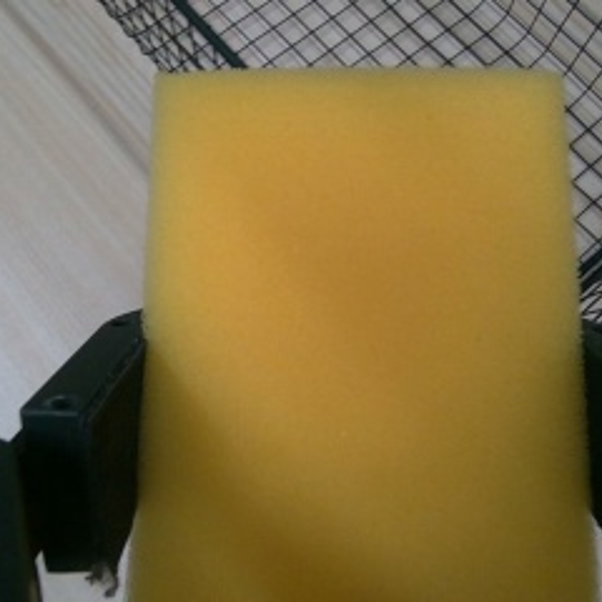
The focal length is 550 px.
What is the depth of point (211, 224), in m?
0.080
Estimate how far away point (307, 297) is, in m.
0.078
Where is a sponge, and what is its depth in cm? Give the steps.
Pixel: (357, 327)
Edge pixels: (146, 336), (578, 336)
Span in the image = 578 - 146 = 432 px
Actual span ≈ 6.4 cm
Distance from the camera = focal length * actual span / span in the image = 550 * 6.4 / 432 = 8.1 cm
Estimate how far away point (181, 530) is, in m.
0.077
